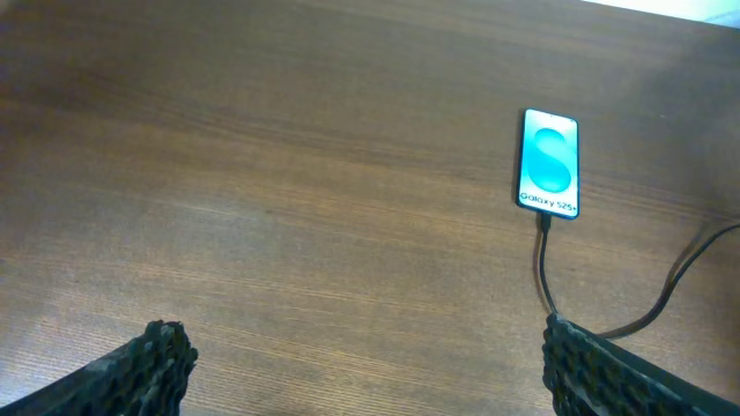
### Depth to the phone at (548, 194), please.
Options: 18.0 in | 27.4 in
18.0 in

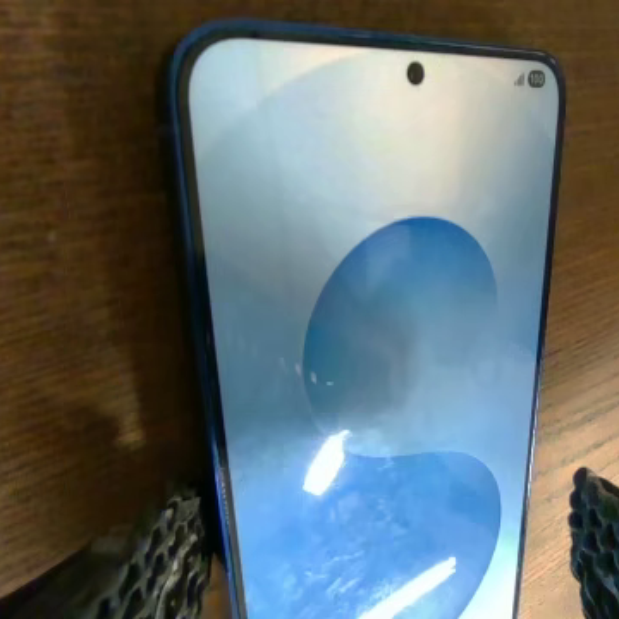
### Depth to the phone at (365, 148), please.
Options: 1.3 in | 3.4 in | 2.1 in
3.4 in

